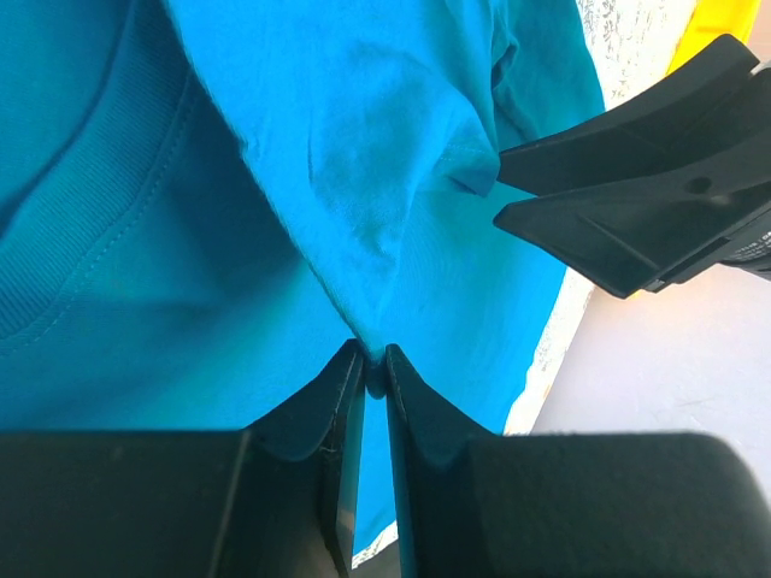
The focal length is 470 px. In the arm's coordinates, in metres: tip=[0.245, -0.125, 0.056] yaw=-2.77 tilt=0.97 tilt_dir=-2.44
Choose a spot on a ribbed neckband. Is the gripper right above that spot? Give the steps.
Ribbed neckband: at (72, 230)
Where the gripper would land: (282, 306)
Offset right in the picture ≈ -0.055 m
Offset up in the picture ≈ 0.052 m
Picture right, in the arm's axes = (cos(yaw), sin(yaw)) = (cos(-2.77), sin(-2.77)) = (-0.932, -0.363)
Picture up, in the arm's axes = (-sin(yaw), cos(yaw)) = (0.363, -0.932)
Move = offset right * picture right + offset up * picture up = -0.055 * (-0.932, -0.363) + 0.052 * (0.363, -0.932) = (0.070, -0.028) m
New position = tip + move = (0.245, -0.125) + (0.070, -0.028) = (0.315, -0.153) m
Distance to move = sqrt(0.070^2 + (-0.028)^2) = 0.075 m
Lined up (within 0.02 m)? 0.075 >= 0.02, so no
